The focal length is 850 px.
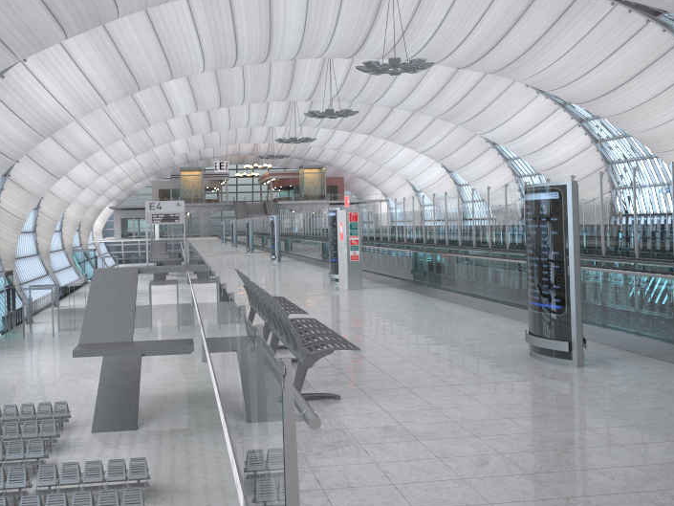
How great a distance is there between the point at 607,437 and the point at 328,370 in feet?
11.4

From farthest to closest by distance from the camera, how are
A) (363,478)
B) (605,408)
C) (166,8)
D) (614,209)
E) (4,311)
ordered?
(4,311)
(166,8)
(614,209)
(605,408)
(363,478)

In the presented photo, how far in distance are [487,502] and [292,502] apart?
2.06 metres

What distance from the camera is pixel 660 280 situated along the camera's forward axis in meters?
9.16

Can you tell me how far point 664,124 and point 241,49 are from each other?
26766 millimetres

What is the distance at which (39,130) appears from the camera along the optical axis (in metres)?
46.9

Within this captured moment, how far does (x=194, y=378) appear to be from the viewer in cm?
3654

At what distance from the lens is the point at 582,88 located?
53.1 metres

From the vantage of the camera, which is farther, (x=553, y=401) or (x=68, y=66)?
(x=68, y=66)

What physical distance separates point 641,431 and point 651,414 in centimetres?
57

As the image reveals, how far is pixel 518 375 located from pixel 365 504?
4016 mm

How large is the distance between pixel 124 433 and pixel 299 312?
18588 millimetres

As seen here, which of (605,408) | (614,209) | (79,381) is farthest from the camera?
(79,381)

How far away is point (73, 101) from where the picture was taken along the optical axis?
4623 centimetres

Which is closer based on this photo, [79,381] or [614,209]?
[614,209]

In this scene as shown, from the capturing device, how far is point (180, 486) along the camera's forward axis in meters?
21.5

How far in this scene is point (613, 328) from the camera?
10139mm

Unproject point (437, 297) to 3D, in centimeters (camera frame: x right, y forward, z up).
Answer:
(194, 1657, -85)

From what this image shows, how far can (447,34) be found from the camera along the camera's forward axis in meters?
48.9

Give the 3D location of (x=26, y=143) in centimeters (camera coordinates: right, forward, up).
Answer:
(-1764, 4728, 618)

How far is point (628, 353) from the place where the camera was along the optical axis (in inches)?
374

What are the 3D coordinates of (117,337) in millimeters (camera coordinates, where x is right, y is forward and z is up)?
(-7100, 27273, -2712)

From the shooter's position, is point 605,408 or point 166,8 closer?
point 605,408
